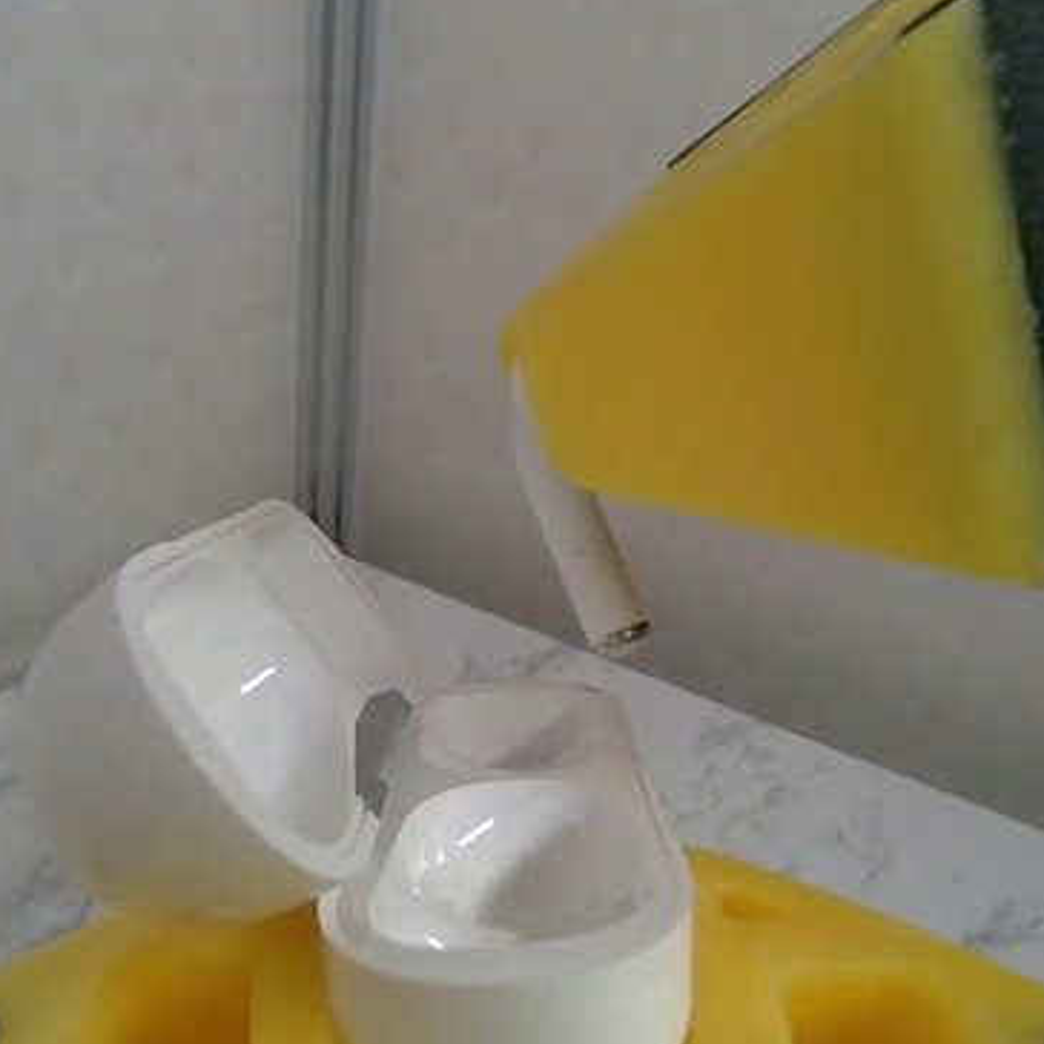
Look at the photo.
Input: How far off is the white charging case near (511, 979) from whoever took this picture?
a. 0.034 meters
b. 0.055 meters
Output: b. 0.055 meters
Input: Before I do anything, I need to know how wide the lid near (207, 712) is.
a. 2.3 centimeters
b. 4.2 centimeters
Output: a. 2.3 centimeters
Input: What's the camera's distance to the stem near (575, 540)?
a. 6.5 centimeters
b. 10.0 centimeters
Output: b. 10.0 centimeters
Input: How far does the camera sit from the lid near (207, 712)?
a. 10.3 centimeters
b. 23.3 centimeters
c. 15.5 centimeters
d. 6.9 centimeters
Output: d. 6.9 centimeters
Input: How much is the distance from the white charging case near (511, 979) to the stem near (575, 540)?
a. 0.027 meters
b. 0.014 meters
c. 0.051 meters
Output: c. 0.051 meters
